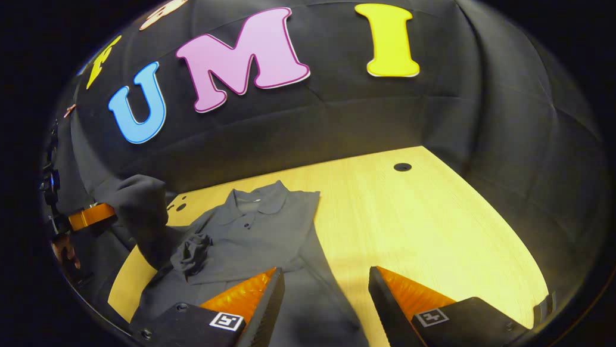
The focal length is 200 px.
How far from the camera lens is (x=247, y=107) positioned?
515 millimetres

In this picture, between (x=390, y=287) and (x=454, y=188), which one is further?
(x=454, y=188)

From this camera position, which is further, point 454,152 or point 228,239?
point 454,152

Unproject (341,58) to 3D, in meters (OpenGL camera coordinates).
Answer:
(0.081, 0.357, -0.421)

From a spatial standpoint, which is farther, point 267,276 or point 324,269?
point 324,269

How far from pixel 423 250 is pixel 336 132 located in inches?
18.01

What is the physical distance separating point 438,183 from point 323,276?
1.220 ft

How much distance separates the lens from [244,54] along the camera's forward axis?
0.405 metres

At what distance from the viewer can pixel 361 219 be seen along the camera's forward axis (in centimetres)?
37.0

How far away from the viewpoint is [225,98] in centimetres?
48.7

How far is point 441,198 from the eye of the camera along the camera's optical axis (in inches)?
13.60

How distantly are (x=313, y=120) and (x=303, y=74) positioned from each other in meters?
0.166

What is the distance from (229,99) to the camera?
1.614 feet

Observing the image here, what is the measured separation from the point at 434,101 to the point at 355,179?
1.331 ft

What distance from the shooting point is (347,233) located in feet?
1.132

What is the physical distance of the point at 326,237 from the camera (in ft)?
1.145

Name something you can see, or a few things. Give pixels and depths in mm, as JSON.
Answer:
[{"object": "grey garment", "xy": [260, 233], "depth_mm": 406}, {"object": "wooden table", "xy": [425, 221], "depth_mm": 305}]

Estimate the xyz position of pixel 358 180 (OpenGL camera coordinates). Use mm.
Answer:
(139, -22, -513)
